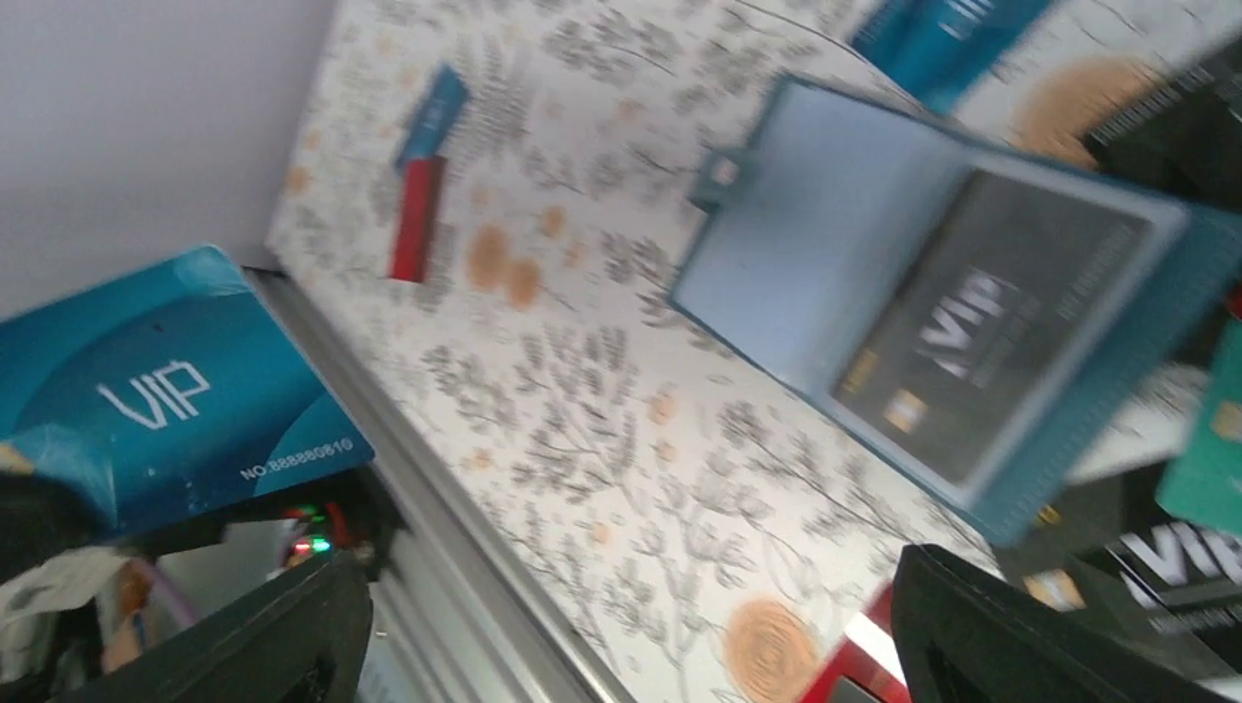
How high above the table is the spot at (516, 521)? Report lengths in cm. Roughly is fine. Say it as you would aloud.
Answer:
Zero centimetres.
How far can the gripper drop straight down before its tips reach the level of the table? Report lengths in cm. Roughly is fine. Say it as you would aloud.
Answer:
Fourteen centimetres.
